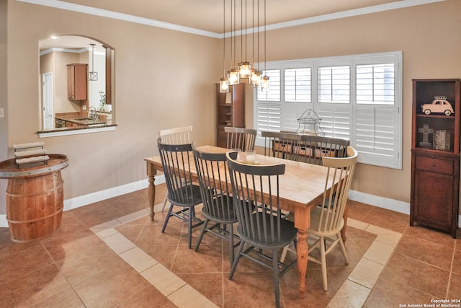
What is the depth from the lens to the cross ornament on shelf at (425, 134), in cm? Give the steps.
Opposite edges: (426, 124), (426, 147)
Real size across the line of sight ~ 26.3 cm
Apparent size = 147 - 124 = 23 px
Focal length ~ 300 px
Depth = focal length * real size / apparent size = 300 * 26.3 / 23 = 343.0 cm
